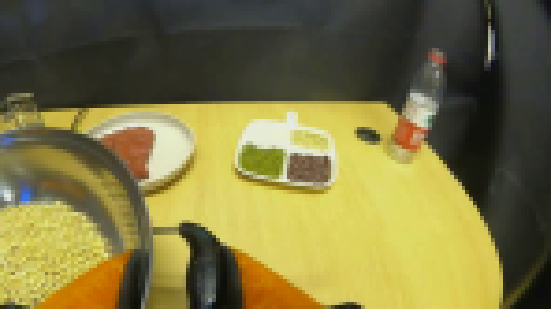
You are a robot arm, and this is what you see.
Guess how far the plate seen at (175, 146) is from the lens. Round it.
About 43 cm.
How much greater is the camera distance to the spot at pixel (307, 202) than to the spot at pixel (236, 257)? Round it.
25 cm behind.
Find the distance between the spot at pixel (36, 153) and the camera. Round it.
18 cm or so.
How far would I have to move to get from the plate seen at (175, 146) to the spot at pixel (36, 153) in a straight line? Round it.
Roughly 26 cm.
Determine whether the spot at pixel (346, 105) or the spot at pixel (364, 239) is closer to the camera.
Should be the spot at pixel (364, 239).
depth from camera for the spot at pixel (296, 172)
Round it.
I'd say 41 cm.
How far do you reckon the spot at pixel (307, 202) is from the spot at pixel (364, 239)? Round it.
Straight line: 11 cm.
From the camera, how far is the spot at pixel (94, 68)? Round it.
Roughly 47 cm from the viewpoint.
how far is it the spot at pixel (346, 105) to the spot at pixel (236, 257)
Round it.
60 cm
